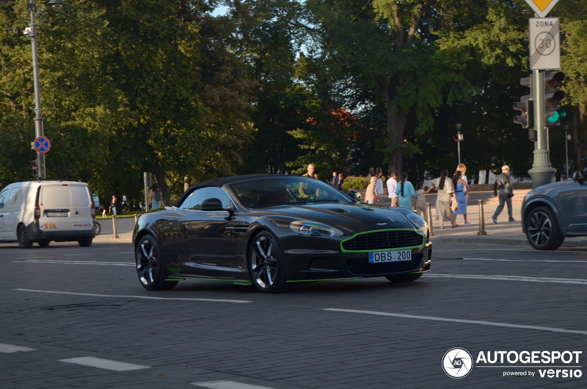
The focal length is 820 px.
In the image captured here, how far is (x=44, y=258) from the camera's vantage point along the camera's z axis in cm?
1956

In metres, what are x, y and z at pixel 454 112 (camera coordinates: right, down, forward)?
(11.42, -5.80, 58.22)

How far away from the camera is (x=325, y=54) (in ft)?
161

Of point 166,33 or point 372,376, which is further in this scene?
point 166,33

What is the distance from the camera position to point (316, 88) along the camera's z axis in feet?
181

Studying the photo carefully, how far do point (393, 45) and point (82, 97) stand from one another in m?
20.7

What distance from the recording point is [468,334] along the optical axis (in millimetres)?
6250

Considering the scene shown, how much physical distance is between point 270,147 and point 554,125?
168ft

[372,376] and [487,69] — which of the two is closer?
[372,376]

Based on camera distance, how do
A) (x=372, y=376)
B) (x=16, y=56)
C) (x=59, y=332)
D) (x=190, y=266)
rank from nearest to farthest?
(x=372, y=376)
(x=59, y=332)
(x=190, y=266)
(x=16, y=56)

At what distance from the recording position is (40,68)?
113ft

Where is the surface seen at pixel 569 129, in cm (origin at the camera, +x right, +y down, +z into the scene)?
(1897, -446, 5653)

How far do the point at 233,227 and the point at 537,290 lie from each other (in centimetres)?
361

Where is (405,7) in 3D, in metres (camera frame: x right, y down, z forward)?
(6.65, -11.11, 48.81)

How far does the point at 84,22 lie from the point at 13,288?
27.2 metres

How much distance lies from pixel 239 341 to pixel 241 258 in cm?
336

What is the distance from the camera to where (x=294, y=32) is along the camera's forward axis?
167ft

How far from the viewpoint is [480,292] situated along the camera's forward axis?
889 cm

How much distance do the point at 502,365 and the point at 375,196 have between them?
80.4 ft

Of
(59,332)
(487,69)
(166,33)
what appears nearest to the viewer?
(59,332)

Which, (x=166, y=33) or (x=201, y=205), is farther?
(x=166, y=33)

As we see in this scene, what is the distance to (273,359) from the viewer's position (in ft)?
18.6

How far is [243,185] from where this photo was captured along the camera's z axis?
10570 millimetres
